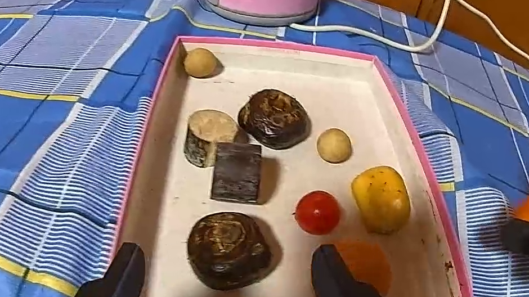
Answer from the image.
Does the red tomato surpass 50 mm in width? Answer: no
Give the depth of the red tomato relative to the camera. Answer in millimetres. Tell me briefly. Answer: 189 mm, roughly.
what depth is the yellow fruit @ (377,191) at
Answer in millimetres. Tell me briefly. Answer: Its depth is about 202 mm.
